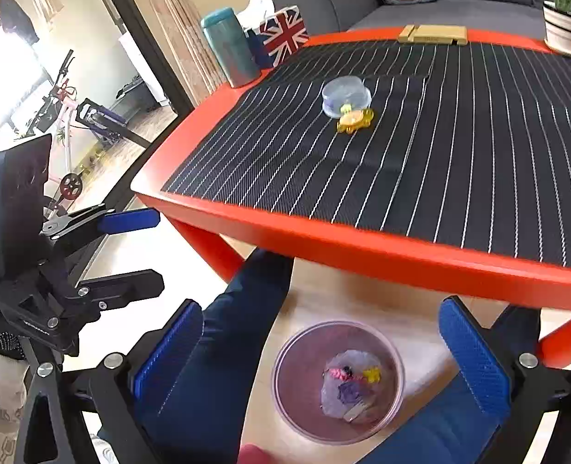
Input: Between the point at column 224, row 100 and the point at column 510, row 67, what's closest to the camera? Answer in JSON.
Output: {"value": "point at column 510, row 67"}
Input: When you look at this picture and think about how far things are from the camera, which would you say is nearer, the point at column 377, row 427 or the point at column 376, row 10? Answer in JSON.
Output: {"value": "point at column 377, row 427"}
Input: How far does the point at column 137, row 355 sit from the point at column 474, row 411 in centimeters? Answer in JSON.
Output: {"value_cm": 33.9}
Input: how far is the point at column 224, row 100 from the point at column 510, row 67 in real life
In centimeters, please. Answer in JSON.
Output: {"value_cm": 48.7}
